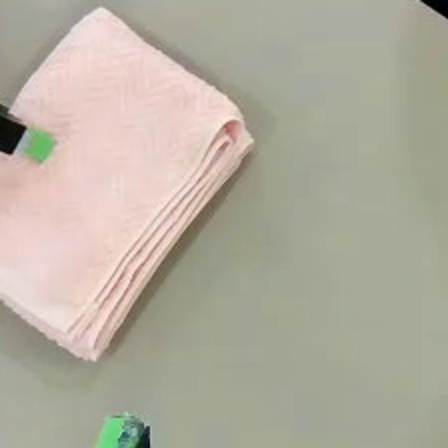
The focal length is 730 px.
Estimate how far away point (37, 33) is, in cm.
66.0
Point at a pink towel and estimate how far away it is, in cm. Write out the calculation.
Location: (67, 235)
Endpoints: (2, 301), (175, 63)
Size in pixels = √((175 − 2)² + (301 − 63)²) = 294 px
Physical size ≈ 24.8 cm
Distance from the camera = focal length × physical size ÷ size in pixels = 730 × 24.8 ÷ 294 = 61.6 cm
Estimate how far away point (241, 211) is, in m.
0.657
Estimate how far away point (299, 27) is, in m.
0.690
